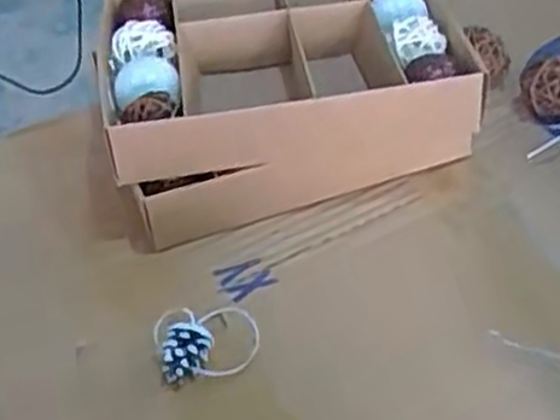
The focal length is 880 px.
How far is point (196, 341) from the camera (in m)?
0.411
